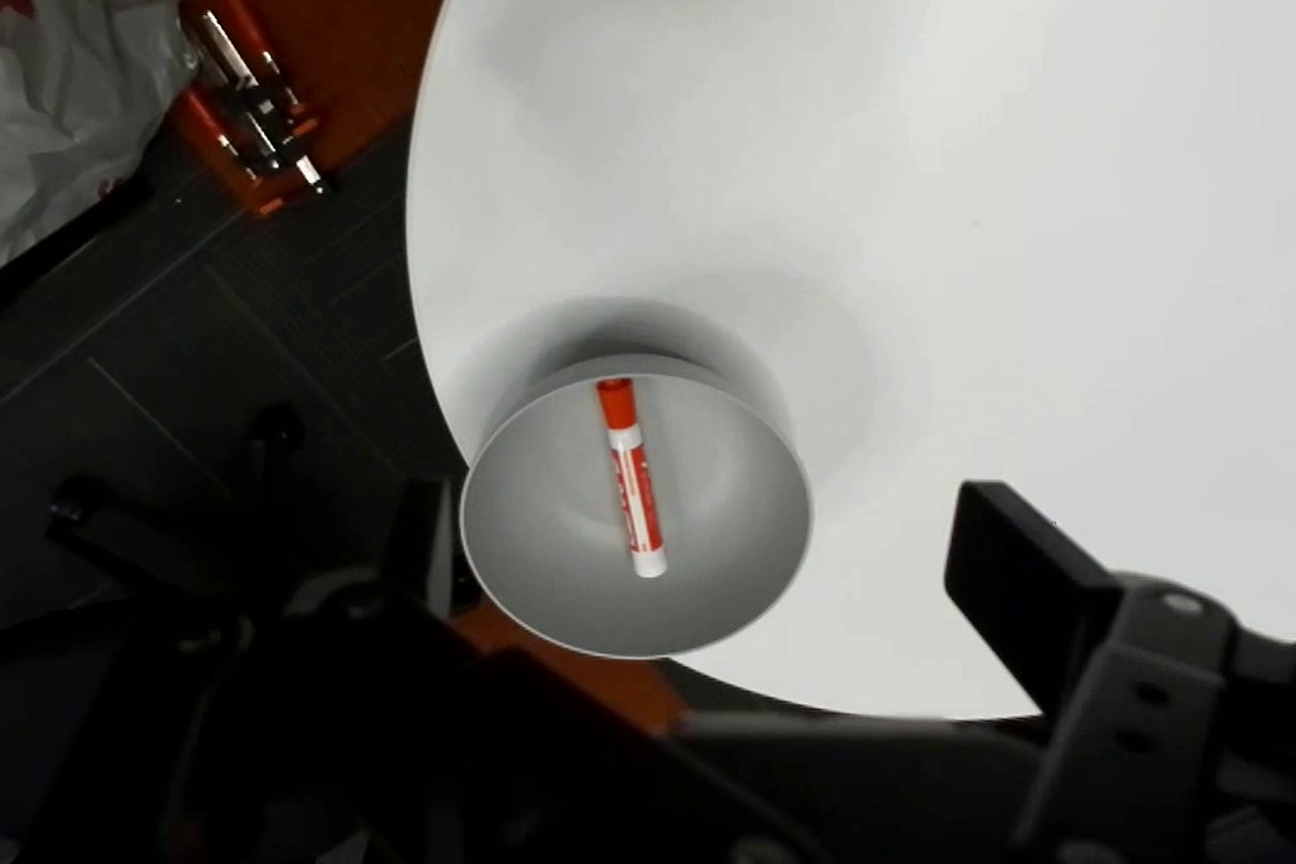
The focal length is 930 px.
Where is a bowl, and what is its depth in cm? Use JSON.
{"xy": [718, 586], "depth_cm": 50.7}
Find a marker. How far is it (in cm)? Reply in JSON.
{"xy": [634, 482], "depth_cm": 50.1}
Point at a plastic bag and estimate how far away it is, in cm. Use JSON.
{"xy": [43, 116], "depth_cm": 91.7}
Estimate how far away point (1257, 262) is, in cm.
43.2
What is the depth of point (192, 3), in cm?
108.4
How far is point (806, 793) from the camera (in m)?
0.087
